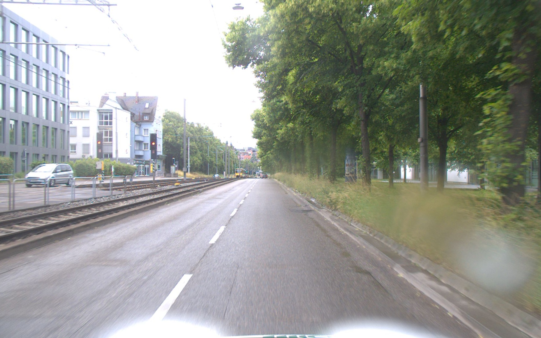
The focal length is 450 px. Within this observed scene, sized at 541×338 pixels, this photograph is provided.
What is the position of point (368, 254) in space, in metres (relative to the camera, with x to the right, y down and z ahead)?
(1.81, 1.62, 8.79)

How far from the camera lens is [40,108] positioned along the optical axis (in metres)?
57.8

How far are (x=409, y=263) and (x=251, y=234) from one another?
4.73 m

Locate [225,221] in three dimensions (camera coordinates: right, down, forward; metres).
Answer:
(-1.50, 1.61, 13.91)

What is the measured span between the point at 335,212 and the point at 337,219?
1.52m

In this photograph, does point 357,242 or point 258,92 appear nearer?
point 357,242

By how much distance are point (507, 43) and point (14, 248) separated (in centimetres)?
838

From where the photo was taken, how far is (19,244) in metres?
9.52

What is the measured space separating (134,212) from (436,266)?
422 inches

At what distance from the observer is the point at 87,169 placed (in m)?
53.7

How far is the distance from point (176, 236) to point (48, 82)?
189 feet

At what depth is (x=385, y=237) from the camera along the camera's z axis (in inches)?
367

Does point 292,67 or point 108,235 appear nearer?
point 108,235

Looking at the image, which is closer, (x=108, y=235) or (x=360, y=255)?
(x=360, y=255)

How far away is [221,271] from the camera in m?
7.09

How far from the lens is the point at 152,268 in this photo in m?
7.19

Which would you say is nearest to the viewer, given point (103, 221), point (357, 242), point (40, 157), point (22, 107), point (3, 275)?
point (3, 275)

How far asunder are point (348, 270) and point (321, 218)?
8.03 meters

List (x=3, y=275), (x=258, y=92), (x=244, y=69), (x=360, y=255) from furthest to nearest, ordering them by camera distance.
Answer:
(x=258, y=92) > (x=244, y=69) > (x=360, y=255) > (x=3, y=275)

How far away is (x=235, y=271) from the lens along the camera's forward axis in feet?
23.6

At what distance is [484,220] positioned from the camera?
6.92 m

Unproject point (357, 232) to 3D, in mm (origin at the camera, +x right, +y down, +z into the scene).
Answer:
(1955, 1504, 10798)

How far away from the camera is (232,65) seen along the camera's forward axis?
17035mm
